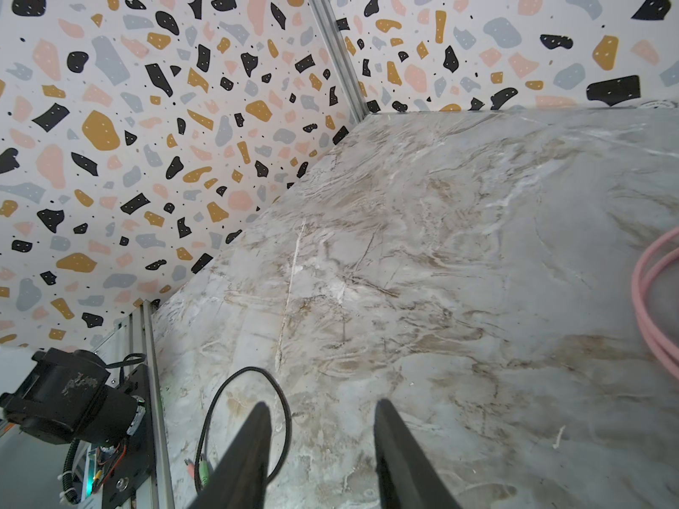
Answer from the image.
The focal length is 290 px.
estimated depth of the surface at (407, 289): 359 mm
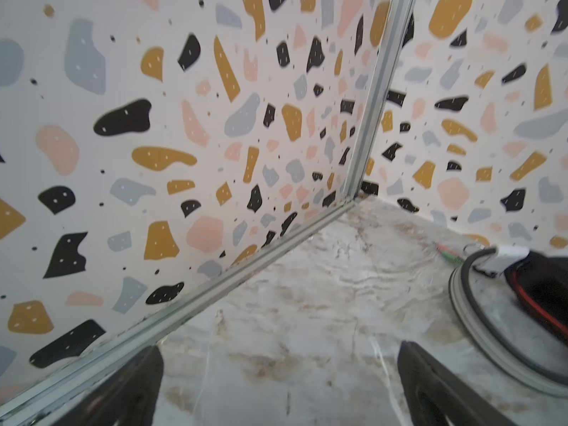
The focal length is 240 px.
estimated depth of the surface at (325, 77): 402 mm
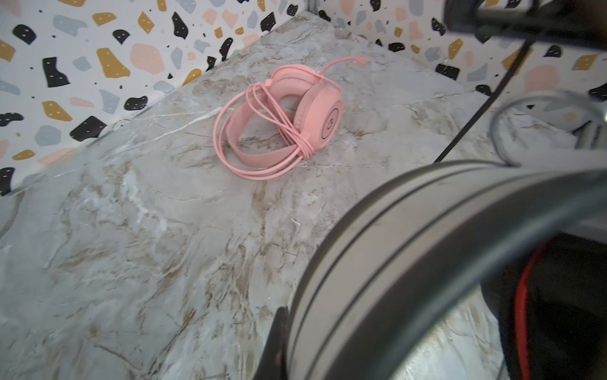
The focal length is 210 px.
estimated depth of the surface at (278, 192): 365 mm
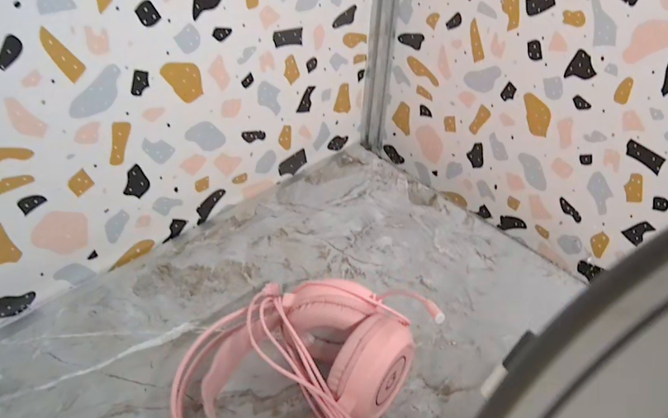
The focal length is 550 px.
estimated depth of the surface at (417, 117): 926 mm
